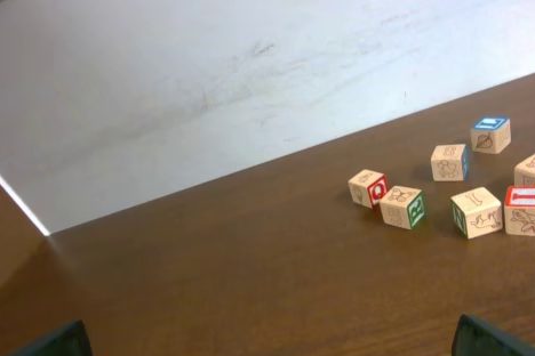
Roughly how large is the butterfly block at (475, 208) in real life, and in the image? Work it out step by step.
Real size ≈ 3.9 cm
Endpoints: (471, 191), (483, 234)
Size in pixels = √((483 − 471)² + (234 − 191)²) = 45 px
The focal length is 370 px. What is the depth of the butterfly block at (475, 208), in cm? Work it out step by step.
Distance = focal length × real size ÷ size in pixels = 370 × 3.9 ÷ 45 = 32.1 cm
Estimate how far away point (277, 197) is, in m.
0.52
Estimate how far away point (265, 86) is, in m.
0.57
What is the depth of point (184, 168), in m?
0.65
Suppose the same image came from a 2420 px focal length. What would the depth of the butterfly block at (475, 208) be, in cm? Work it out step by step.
Distance = focal length × real size ÷ size in pixels = 2420 × 3.9 ÷ 45 = 209.7 cm
